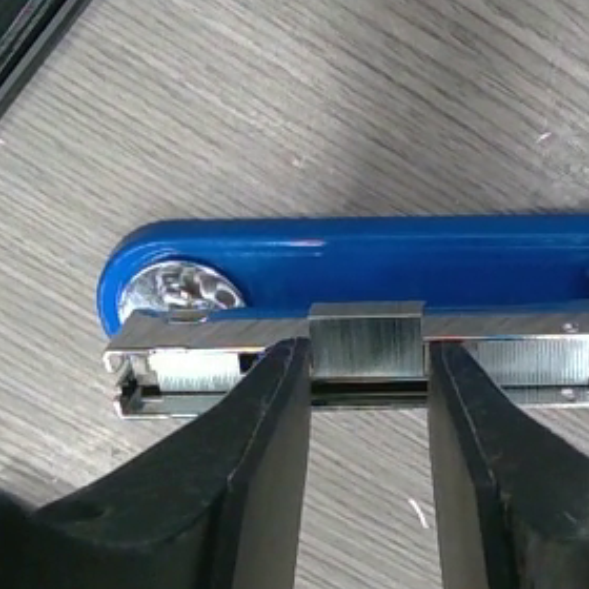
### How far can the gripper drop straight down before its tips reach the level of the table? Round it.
3 cm.

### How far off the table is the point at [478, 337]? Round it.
3 cm.

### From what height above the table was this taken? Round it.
16 cm.

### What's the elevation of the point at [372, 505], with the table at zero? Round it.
0 cm.

